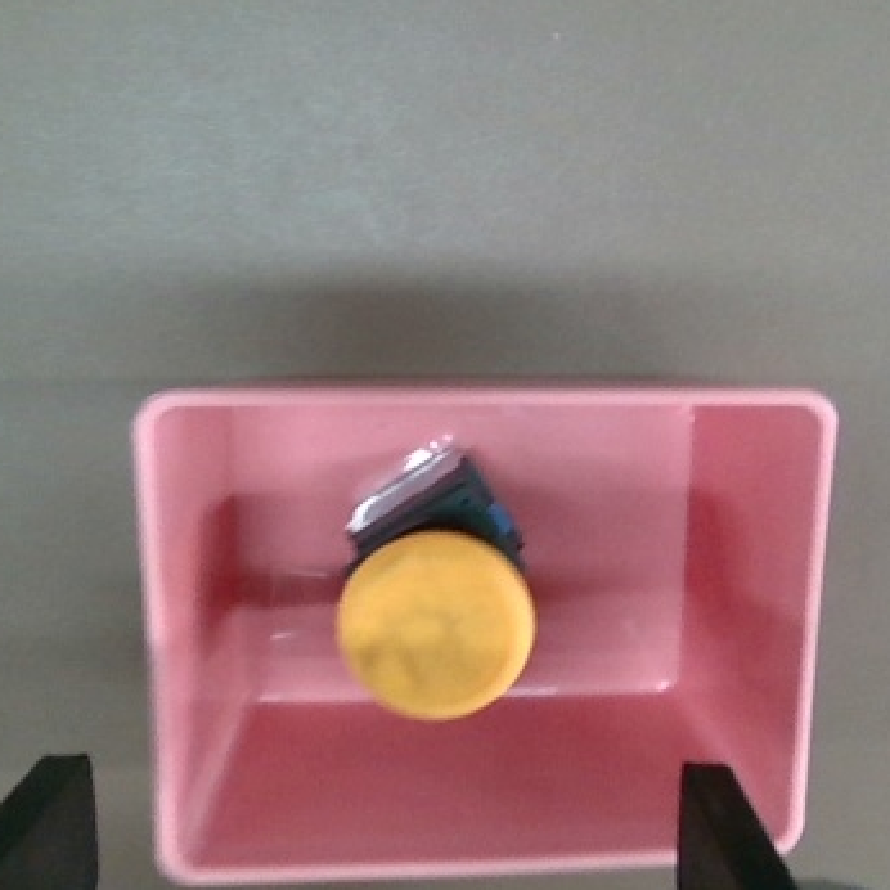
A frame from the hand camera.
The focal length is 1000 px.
**Find the bin and give the pixel.**
column 765, row 580

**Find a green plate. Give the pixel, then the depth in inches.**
I don't see any green plate in this image.

